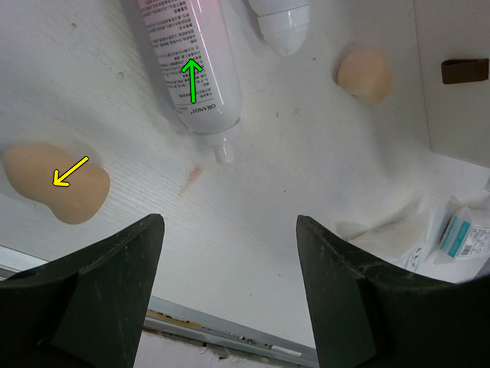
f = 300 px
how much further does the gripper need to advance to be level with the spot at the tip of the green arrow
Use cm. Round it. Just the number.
8
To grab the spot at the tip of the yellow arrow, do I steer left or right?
left
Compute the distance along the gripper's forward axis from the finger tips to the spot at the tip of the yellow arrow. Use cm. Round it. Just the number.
2
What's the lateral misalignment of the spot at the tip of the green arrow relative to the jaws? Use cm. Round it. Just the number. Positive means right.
-2
